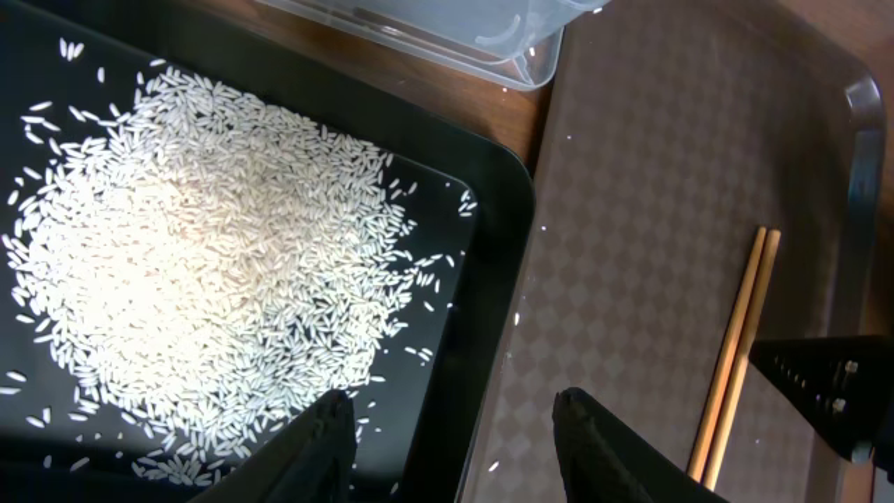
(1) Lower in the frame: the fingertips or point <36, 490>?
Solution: Point <36, 490>.
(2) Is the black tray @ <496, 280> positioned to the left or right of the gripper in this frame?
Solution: Right.
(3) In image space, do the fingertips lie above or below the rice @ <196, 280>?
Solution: Below.
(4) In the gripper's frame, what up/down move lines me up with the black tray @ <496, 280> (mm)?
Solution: 36mm down.
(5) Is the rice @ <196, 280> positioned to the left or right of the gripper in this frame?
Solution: Left.
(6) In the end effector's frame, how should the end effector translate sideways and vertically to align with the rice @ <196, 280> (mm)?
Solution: 107mm left, then 23mm down.
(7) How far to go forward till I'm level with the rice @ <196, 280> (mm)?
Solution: 96mm.
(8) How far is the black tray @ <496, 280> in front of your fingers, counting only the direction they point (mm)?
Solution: 120mm.
